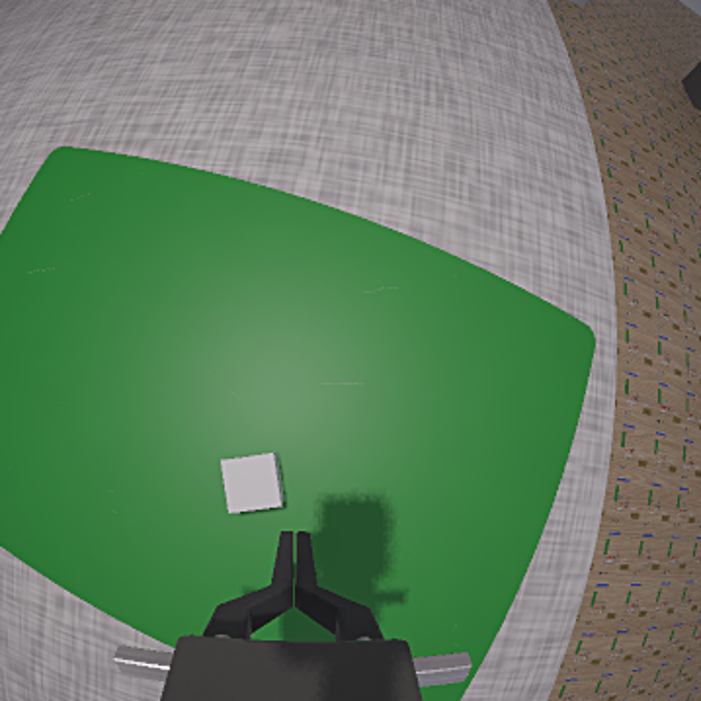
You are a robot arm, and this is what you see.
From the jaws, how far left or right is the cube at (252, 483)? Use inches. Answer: Left 1.1in.
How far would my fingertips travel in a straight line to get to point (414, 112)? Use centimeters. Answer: 39.0cm.
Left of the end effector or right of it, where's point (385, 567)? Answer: Right.
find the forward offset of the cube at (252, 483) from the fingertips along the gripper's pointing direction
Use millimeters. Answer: 98mm.
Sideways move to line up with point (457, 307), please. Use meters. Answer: Right 0.123m.
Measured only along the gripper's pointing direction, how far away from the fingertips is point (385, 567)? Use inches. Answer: 4.0in.
